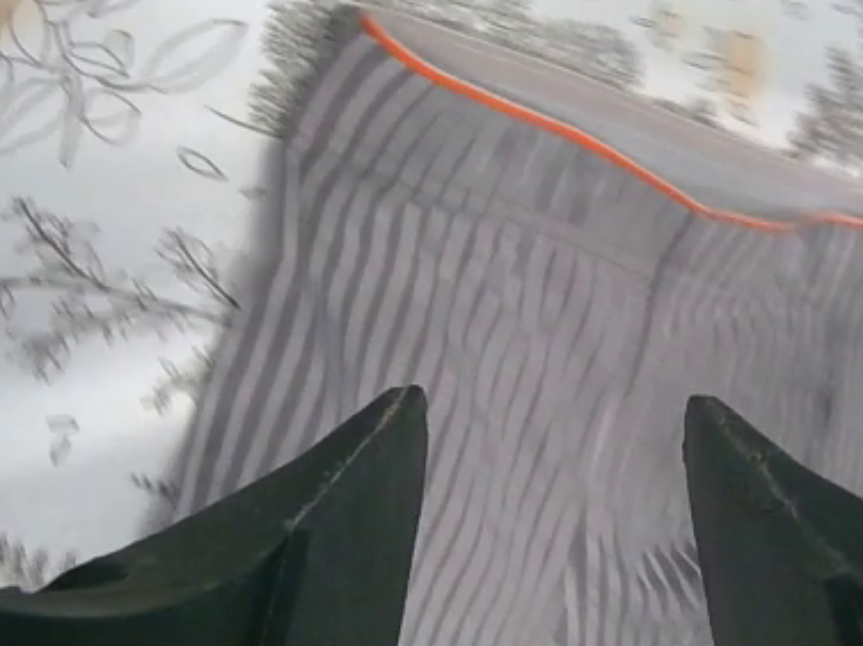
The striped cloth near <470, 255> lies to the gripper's left.
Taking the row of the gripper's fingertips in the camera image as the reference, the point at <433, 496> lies below it.
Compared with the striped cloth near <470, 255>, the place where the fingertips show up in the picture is lower.
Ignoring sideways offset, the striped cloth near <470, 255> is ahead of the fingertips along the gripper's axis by 6.2 centimeters.
